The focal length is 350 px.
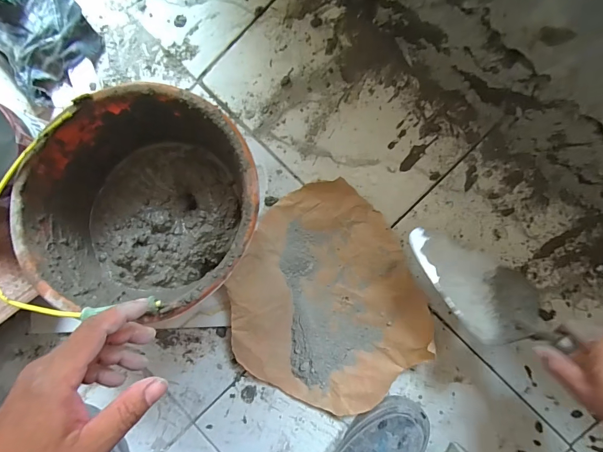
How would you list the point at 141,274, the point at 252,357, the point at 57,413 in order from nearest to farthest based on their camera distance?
the point at 57,413, the point at 141,274, the point at 252,357

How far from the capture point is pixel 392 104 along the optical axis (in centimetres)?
58.0

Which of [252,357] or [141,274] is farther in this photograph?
[252,357]

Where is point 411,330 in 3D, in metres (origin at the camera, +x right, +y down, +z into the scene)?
(0.163, 0.158, 0.543)

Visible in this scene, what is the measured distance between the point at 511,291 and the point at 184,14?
651 mm

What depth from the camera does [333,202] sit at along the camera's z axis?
1.832 ft

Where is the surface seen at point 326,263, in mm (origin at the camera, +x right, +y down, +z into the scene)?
(37, 61, 565)

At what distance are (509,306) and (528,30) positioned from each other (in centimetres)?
32.0

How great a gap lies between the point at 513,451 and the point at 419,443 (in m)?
0.15

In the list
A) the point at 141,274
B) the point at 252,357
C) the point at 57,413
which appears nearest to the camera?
the point at 57,413

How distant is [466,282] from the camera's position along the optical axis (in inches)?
17.62

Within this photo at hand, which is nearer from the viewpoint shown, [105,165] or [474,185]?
[105,165]

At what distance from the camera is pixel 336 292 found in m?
0.56

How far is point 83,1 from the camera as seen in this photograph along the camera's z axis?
0.58m

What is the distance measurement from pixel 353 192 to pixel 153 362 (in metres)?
0.43

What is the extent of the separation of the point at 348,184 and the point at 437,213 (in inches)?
5.73

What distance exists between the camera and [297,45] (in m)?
0.59

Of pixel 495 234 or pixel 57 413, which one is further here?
pixel 495 234

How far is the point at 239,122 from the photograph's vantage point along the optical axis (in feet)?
1.90

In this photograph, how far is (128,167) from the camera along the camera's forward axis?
1.596ft

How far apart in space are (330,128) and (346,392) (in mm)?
414

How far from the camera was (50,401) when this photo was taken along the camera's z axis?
0.18 m

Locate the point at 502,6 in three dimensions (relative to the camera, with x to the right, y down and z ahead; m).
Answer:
(0.229, -0.252, 0.433)
